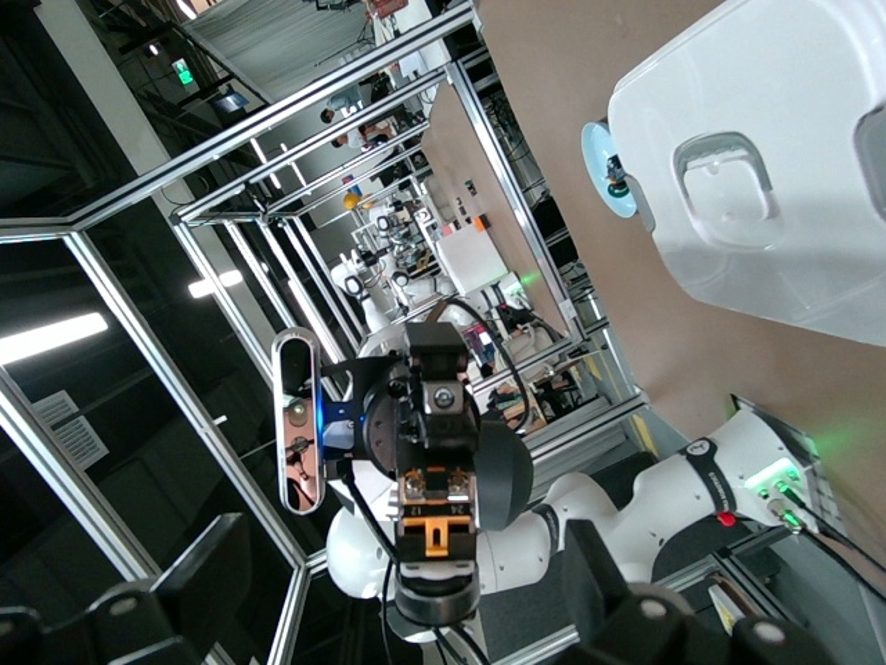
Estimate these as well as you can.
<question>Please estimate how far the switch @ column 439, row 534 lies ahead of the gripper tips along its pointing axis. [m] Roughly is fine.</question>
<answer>~0.15 metres</answer>
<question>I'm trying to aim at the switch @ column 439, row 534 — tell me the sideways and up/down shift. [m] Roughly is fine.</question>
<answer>right: 0.01 metres, down: 0.08 metres</answer>
